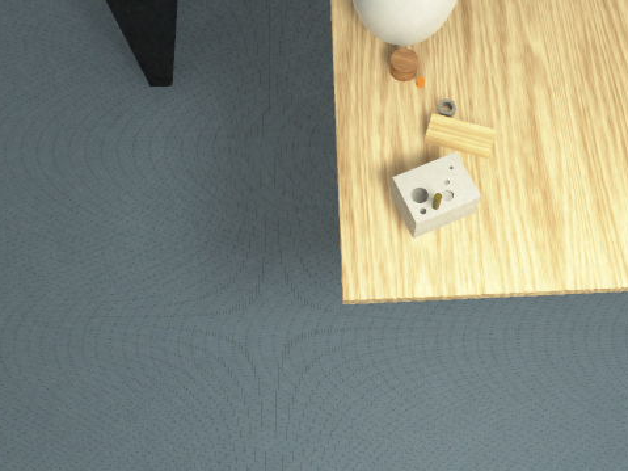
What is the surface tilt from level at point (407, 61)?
0 deg
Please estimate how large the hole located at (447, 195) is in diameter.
2.1 cm
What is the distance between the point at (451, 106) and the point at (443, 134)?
7.6 cm
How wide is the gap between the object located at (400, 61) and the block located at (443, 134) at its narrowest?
9.7 cm
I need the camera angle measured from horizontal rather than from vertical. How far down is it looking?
69 deg
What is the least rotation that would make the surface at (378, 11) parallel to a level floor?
87 deg
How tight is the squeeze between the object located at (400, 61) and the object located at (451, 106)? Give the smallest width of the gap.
7.9 cm
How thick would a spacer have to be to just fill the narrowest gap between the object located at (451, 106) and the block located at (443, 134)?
1.2 cm
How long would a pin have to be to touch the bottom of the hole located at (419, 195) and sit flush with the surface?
2.3 cm
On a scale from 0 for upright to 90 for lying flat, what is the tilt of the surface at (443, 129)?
90 deg
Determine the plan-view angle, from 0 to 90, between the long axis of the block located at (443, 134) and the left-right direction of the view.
18 deg
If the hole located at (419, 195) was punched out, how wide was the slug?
3.0 cm
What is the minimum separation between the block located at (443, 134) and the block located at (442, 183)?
4.2 cm
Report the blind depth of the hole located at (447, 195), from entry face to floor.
0.8 cm
